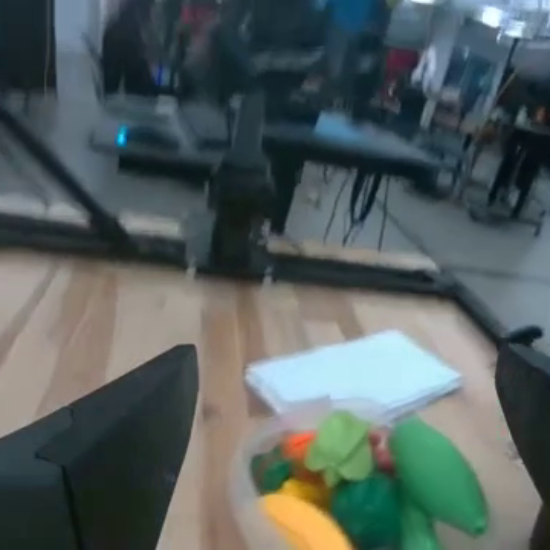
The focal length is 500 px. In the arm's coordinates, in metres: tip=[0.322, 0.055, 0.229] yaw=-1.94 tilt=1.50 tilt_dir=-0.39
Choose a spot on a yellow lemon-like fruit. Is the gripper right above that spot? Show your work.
Yellow lemon-like fruit: at (306, 526)
Spot straight below the gripper: below the image
Gap right in the image ≈ 0.047 m
Gap up in the image ≈ 0.133 m
Image right, in the arm's axes = (cos(yaw), sin(yaw)) = (cos(-1.94), sin(-1.94)) = (-0.361, -0.933)
Image up, in the arm's axes = (-sin(yaw), cos(yaw)) = (0.933, -0.361)
Move = gap right × image right + gap up × image up = 0.047 × (-0.361, -0.933) + 0.133 × (0.933, -0.361) = (0.107, -0.092) m
Goal = tip + move = (0.322, 0.055) + (0.107, -0.092) = (0.429, -0.037) m
Distance to move = √(0.107² + (-0.092)²) = 0.141 m
Lined up (within 0.02 m)? 0.141 ≥ 0.02, so no
